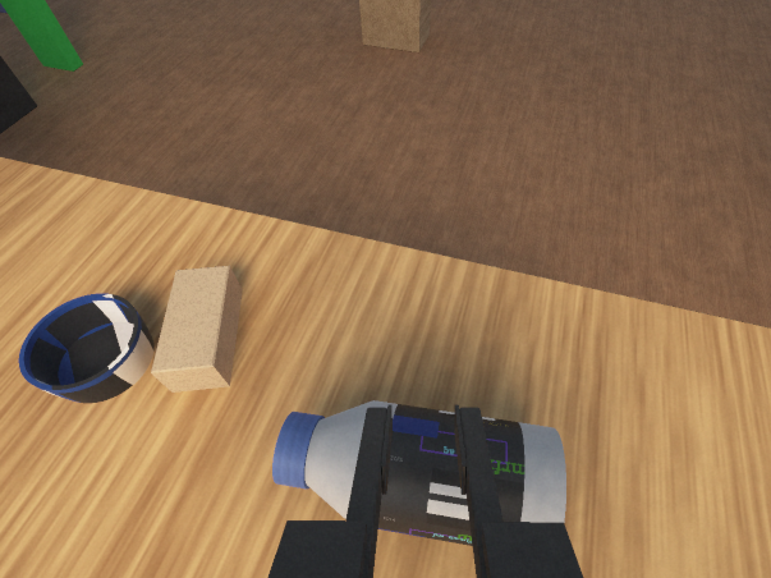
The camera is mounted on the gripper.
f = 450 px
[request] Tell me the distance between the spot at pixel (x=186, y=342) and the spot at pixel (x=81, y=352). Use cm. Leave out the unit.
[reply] 7.3
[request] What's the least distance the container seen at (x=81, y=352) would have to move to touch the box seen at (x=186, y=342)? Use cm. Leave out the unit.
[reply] 1.2
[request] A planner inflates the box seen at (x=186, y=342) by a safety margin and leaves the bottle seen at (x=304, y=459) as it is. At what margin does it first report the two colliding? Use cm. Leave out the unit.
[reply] 5.0
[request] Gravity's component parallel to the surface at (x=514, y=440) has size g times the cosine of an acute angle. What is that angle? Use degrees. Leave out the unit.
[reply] 64
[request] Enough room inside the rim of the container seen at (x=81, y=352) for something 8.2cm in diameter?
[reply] no
